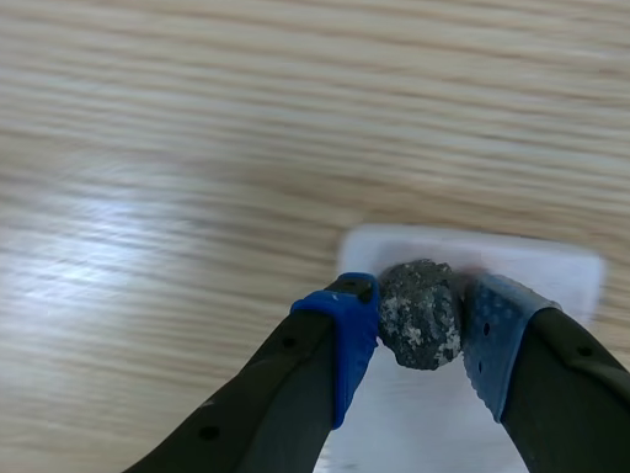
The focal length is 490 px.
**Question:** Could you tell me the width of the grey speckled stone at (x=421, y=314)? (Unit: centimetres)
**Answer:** 2 cm

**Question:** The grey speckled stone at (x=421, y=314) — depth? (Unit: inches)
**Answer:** 5 in

